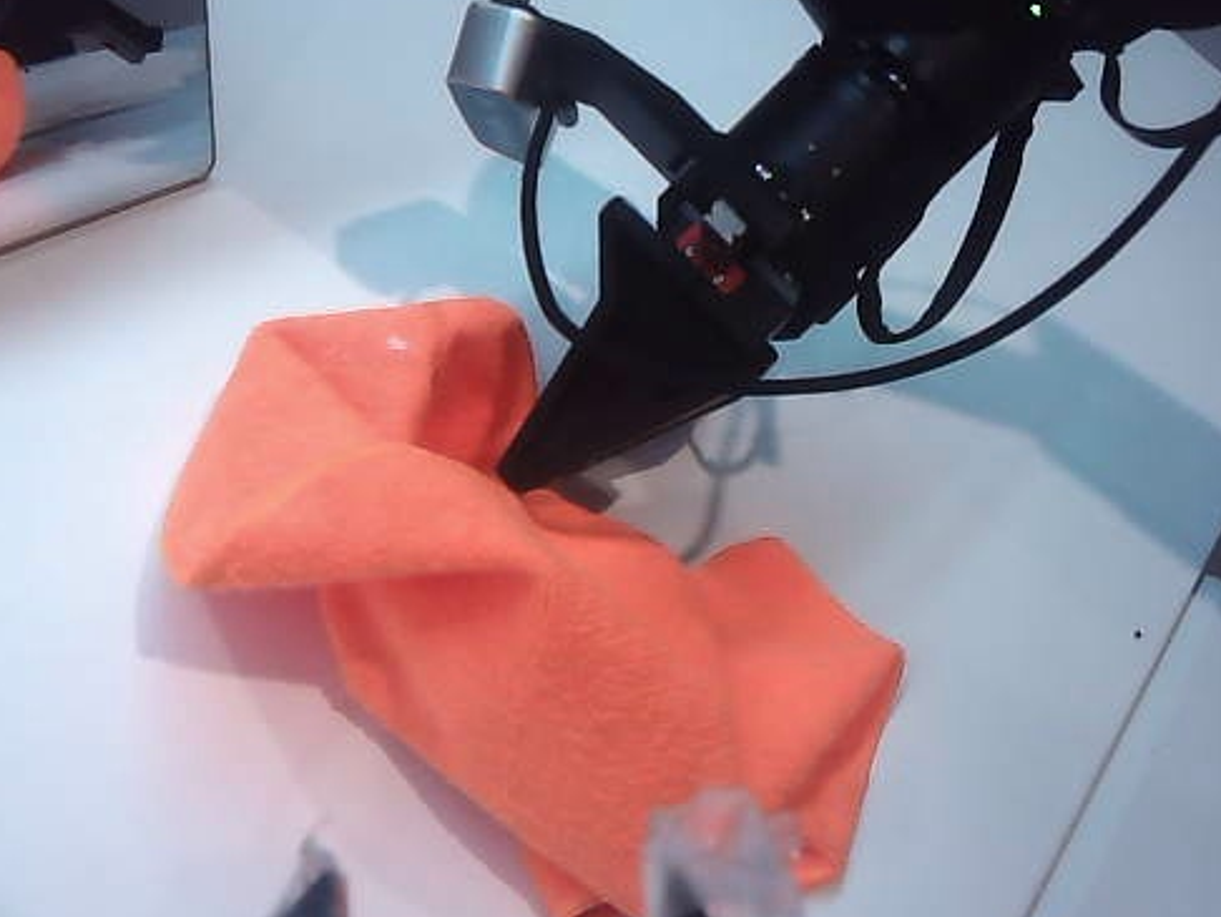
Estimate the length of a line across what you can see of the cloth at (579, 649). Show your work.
Actual size ≈ 21.9 cm
Endpoints: (246, 345), (832, 881)
Apparent size = √((832 - 246)² + (881 - 345)²) = 794 px
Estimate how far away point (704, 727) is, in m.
0.265
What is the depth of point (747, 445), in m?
0.435
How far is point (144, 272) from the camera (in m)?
0.356
